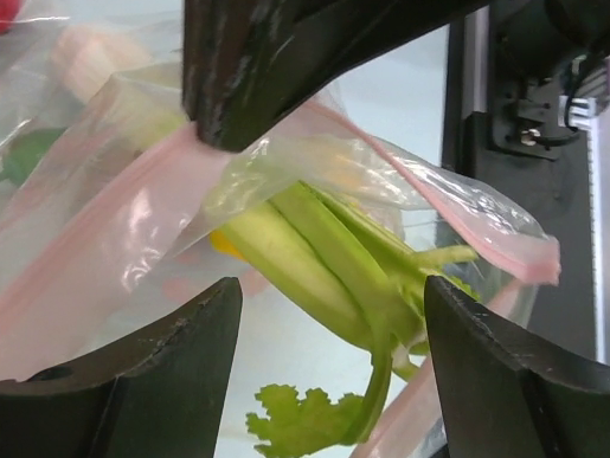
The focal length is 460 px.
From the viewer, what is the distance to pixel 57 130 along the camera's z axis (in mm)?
309

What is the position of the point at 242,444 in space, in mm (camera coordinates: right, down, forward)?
(-40, 138, 296)

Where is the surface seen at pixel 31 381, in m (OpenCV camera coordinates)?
(-0.043, 0.024, 0.074)

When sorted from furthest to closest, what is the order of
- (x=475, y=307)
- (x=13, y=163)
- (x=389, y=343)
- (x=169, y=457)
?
(x=13, y=163) → (x=389, y=343) → (x=475, y=307) → (x=169, y=457)

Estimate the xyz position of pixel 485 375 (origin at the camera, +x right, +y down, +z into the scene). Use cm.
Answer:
(3.6, 2.9, 8.9)

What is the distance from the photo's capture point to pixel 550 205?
0.38m

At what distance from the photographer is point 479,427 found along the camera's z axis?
0.09 m

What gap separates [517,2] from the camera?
15.87 inches

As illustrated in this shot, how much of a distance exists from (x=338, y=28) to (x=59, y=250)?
7.4 cm

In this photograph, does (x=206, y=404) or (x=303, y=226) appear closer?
(x=206, y=404)

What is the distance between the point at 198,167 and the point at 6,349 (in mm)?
57

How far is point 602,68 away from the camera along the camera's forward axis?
1.362 ft

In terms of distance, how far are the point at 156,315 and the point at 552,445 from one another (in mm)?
274

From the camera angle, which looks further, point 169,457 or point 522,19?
point 522,19

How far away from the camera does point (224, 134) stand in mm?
95

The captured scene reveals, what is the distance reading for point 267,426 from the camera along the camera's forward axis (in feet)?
0.53

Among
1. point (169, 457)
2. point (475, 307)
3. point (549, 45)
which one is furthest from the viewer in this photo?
point (549, 45)

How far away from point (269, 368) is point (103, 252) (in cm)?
22.4

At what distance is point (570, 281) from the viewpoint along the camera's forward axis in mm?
369

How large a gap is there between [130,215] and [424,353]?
0.10 meters

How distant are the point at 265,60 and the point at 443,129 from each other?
13.18 inches

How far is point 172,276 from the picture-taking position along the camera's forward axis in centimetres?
30.6
